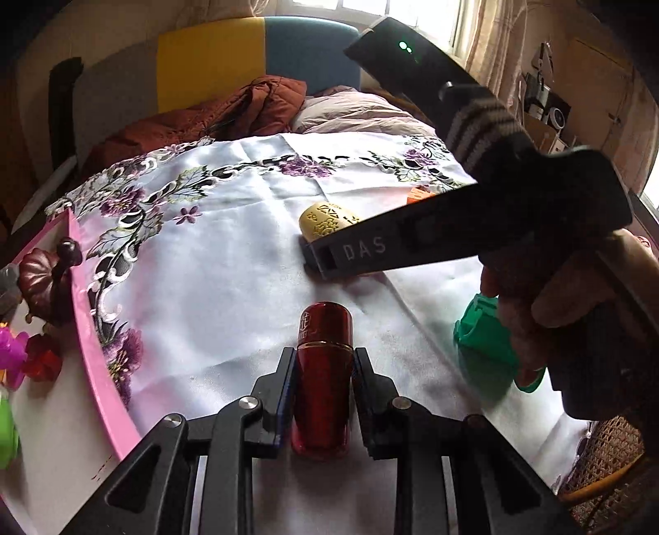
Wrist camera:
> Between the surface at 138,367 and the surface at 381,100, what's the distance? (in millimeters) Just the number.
779
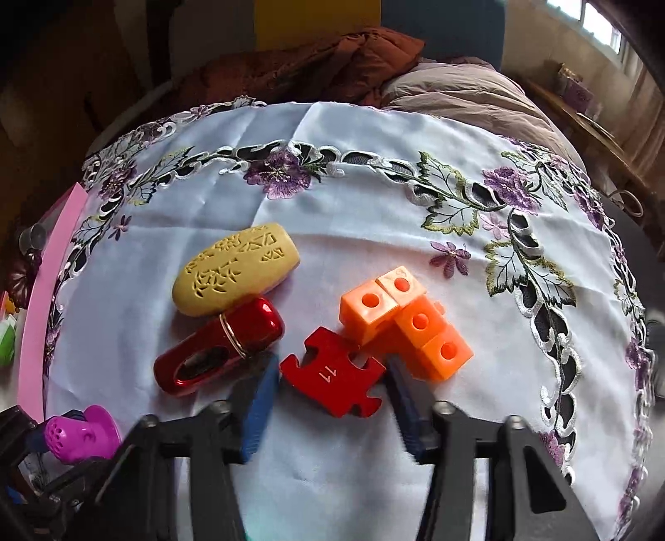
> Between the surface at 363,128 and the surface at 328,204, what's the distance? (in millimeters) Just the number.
117
